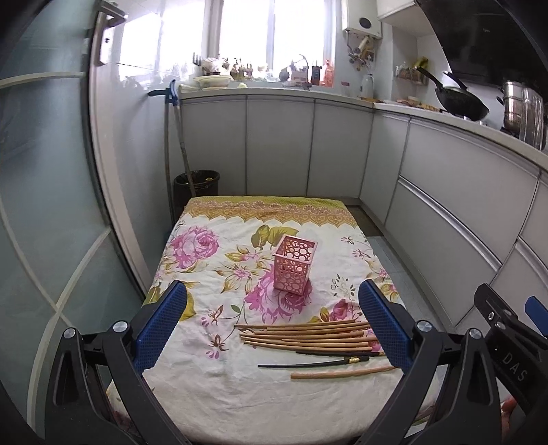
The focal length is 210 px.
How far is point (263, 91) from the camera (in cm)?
103.6
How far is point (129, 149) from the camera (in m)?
0.605
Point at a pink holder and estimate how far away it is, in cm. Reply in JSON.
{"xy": [290, 274], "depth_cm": 42.3}
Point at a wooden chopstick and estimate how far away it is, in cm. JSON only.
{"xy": [335, 374], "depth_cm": 27.8}
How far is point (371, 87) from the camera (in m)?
1.375
